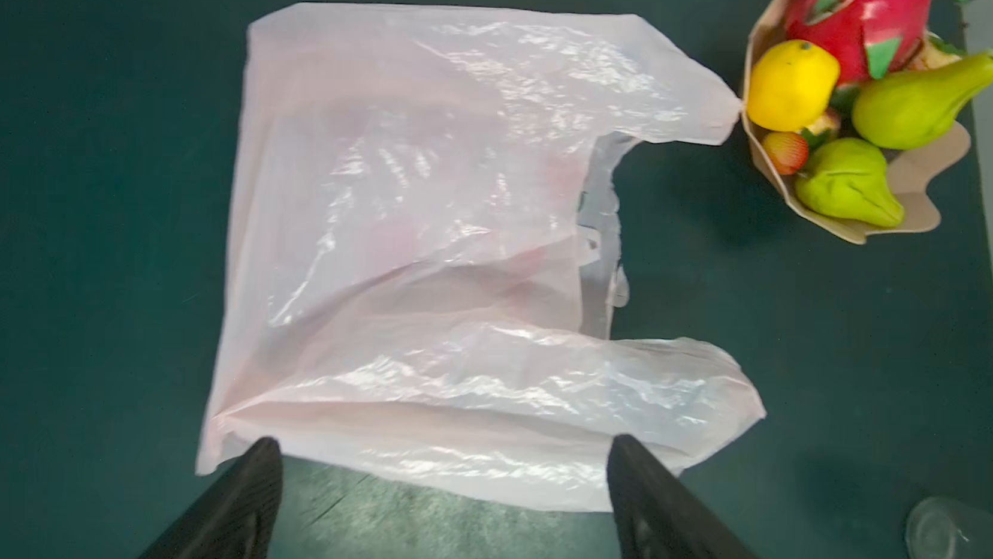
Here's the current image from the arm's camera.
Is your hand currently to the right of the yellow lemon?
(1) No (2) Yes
(1) No
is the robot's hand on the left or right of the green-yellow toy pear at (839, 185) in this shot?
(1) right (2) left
(2) left
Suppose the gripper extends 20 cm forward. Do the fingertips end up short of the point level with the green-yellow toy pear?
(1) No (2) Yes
(2) Yes
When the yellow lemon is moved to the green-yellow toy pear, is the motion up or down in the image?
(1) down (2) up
(1) down
